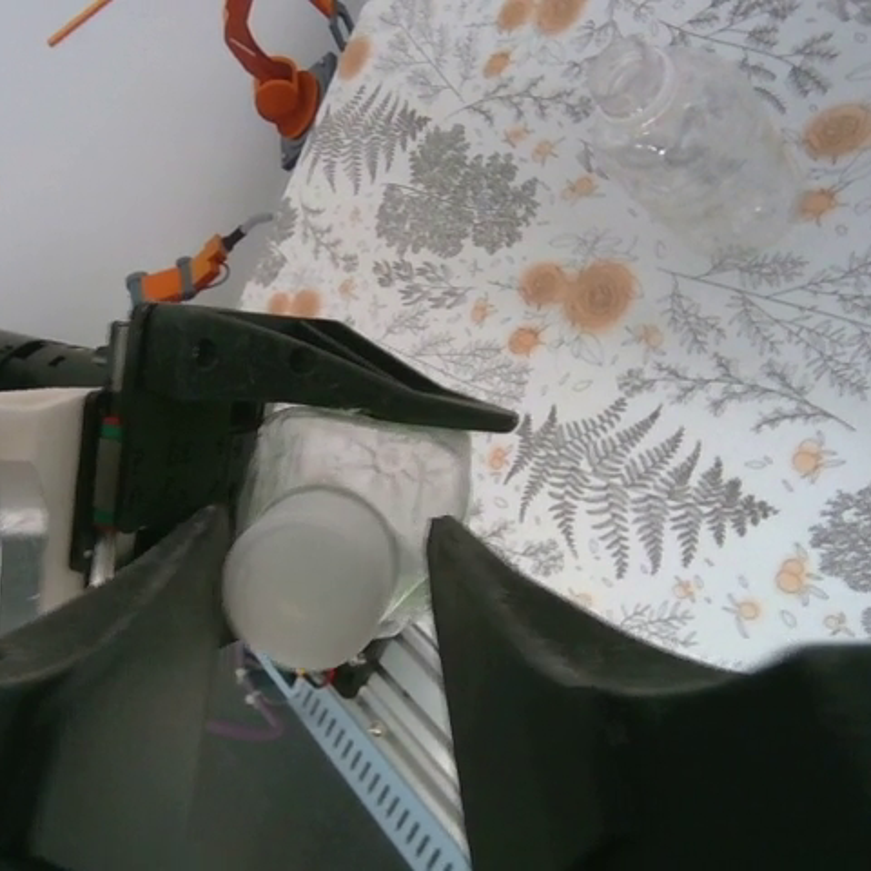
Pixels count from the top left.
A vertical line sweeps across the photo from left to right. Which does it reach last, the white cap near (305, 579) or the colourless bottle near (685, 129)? The colourless bottle
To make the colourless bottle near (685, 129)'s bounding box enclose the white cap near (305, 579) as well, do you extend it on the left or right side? Left
